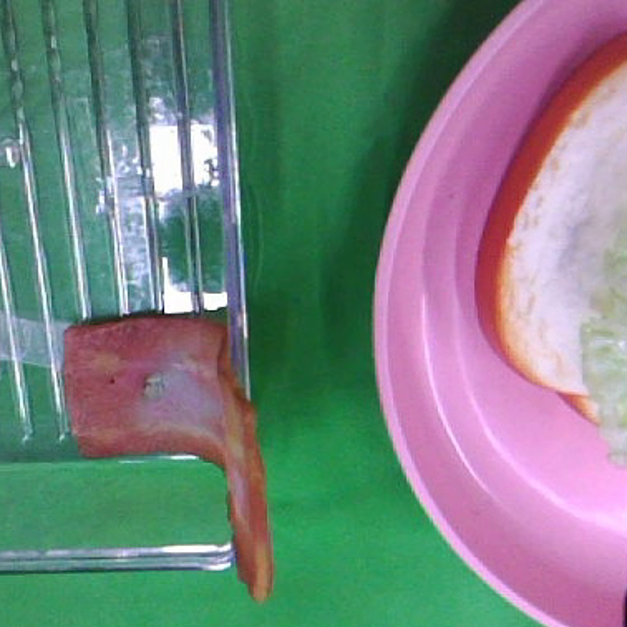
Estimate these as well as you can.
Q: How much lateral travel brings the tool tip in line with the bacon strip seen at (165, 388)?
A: 3.8 cm left
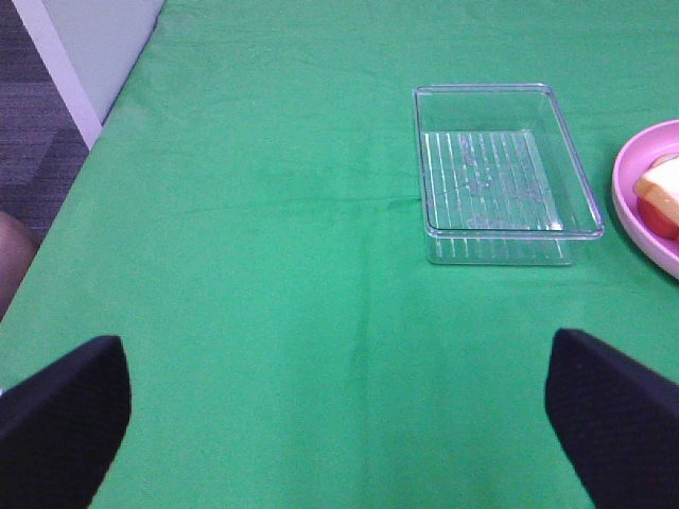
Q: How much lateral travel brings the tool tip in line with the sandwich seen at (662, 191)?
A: 28.1 cm right
